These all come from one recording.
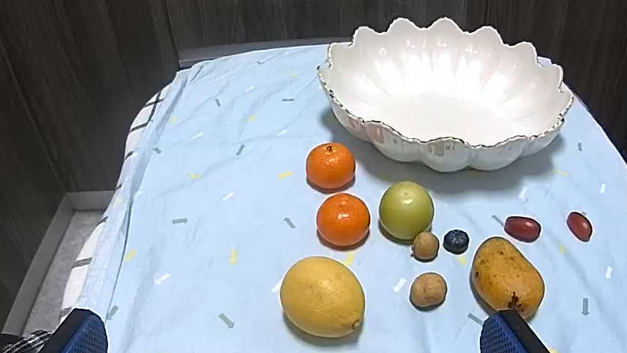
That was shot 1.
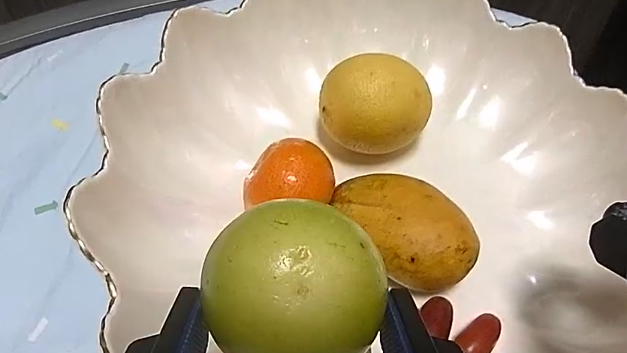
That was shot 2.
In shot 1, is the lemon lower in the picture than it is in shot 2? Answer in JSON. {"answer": "yes"}
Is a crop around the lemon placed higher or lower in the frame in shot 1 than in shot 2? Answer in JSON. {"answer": "lower"}
